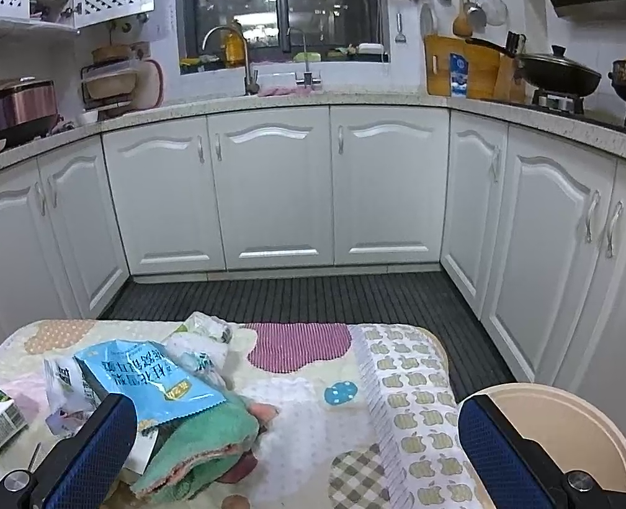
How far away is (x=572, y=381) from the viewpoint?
0.686 meters

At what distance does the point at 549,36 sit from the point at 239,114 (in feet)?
4.782

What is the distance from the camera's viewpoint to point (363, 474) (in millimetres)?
262

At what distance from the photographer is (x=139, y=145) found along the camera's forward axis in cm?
138.7

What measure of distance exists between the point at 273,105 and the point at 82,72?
3.623 ft

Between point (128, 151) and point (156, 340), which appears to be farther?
point (128, 151)

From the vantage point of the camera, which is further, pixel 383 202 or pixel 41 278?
pixel 383 202

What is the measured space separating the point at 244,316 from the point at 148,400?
3.829ft

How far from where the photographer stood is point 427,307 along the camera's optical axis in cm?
141.1

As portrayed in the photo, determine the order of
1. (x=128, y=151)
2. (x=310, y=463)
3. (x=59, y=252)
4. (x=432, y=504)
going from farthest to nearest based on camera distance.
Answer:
(x=128, y=151)
(x=59, y=252)
(x=310, y=463)
(x=432, y=504)

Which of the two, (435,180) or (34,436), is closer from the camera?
(34,436)

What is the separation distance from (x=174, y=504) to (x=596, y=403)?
791mm

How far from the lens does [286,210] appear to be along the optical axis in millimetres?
1539

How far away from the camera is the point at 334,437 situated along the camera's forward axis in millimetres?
298

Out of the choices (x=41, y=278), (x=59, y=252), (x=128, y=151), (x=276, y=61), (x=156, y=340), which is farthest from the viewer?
(x=276, y=61)

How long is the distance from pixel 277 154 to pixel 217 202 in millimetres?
311

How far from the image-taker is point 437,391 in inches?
13.30

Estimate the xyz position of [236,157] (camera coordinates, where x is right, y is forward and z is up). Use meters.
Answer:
(-0.292, 1.436, 0.381)

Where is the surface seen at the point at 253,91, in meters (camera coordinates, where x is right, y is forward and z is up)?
(-0.277, 1.719, 0.793)

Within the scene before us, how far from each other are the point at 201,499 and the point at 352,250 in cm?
142.4

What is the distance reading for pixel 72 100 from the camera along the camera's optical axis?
156.5cm

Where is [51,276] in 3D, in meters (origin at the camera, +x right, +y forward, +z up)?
(-0.835, 1.017, -0.053)

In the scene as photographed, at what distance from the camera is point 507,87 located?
1442 mm
